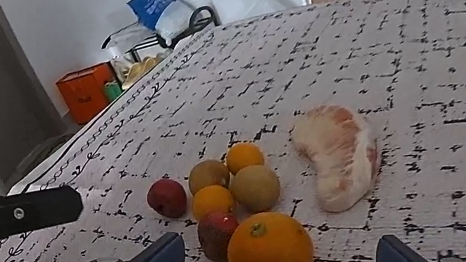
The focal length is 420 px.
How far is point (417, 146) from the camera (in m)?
0.24
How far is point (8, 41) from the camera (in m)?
2.29
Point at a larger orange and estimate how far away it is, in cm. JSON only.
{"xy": [271, 249], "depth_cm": 17.3}
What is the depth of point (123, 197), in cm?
29.1
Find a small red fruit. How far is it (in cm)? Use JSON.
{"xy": [166, 196], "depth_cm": 24.9}
